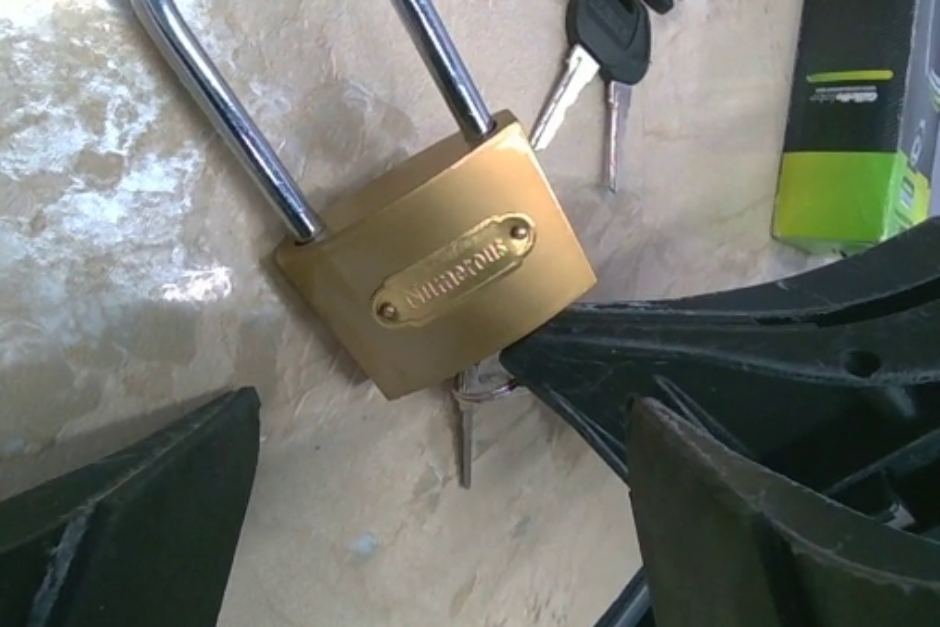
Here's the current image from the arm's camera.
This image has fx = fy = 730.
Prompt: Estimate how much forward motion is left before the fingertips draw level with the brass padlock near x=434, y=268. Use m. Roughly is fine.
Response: 0.02

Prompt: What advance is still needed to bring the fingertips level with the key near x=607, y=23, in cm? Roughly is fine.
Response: 13

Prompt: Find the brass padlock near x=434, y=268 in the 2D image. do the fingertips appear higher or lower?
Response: Lower

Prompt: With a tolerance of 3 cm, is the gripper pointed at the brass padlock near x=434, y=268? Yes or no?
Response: Yes

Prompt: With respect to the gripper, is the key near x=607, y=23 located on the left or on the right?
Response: right

